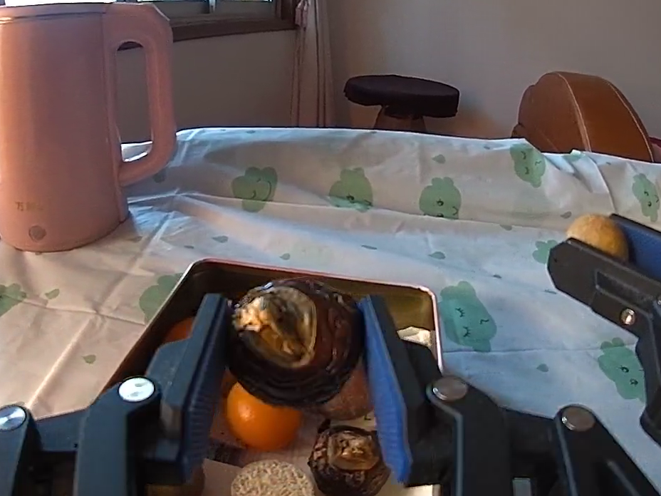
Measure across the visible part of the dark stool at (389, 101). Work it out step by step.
True size ≈ 54.6 cm
Edge pixels: (348, 99), (457, 106)
Size in the image = sqrt((457 - 348)^2 + (106 - 99)^2) = 109 px
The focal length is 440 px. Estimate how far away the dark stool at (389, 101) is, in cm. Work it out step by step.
Depth = focal length * true size / size in the image = 440 * 54.6 / 109 = 220.4 cm
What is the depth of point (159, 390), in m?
0.076
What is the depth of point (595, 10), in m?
1.859
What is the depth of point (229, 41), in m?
1.789
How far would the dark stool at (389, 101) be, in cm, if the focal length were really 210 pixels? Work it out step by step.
Depth = focal length * true size / size in the image = 210 * 54.6 / 109 = 105.2 cm
